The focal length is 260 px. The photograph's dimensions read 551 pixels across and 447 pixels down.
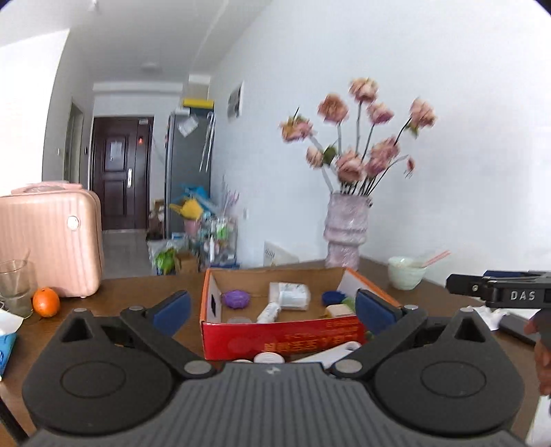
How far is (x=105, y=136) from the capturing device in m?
3.680

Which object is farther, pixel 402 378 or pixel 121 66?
pixel 121 66

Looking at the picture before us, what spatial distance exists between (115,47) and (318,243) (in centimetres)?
339.5

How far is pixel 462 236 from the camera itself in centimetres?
60.2

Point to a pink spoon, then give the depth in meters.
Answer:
(438, 258), 0.599 meters

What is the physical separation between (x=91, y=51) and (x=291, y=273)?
3.704 m

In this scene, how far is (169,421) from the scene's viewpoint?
0.038 metres

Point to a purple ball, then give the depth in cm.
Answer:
[235, 298], 51.5 cm

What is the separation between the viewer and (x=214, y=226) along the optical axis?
2114 mm

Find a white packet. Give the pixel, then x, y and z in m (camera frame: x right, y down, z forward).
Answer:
(288, 296), at (0.028, 0.135, 0.505)

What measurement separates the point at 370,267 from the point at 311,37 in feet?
4.200

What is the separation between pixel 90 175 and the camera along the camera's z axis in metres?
3.689

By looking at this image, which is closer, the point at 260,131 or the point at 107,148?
the point at 260,131

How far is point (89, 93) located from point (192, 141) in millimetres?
2398

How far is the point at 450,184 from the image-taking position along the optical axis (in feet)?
2.070

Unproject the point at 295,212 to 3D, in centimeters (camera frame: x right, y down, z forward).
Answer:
(11.6, -9.1, 144.5)

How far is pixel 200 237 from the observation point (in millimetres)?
2420

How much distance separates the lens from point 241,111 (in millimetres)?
2134

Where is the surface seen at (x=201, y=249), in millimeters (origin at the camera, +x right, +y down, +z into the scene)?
(-690, 191, 2364)

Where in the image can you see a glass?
(14, 287)

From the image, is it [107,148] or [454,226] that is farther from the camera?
[107,148]

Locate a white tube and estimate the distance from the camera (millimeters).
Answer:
[269, 312], 454 millimeters

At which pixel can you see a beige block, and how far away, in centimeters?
[339, 310], 45.6 centimeters
